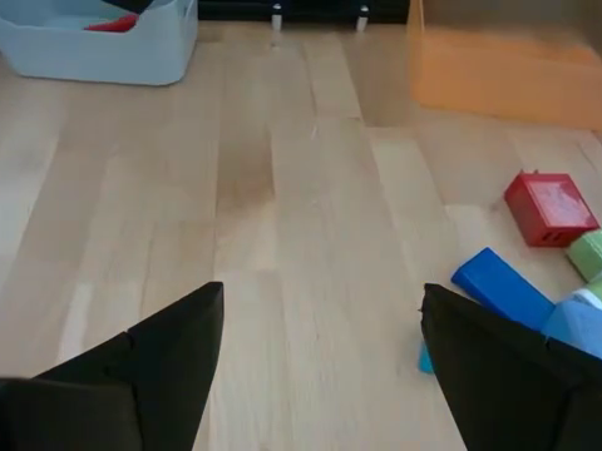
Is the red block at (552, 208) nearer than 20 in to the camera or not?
yes
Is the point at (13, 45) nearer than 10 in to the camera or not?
no
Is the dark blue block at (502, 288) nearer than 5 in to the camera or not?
no
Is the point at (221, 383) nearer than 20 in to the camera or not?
yes
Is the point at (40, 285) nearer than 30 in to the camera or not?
yes
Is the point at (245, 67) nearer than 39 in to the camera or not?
yes
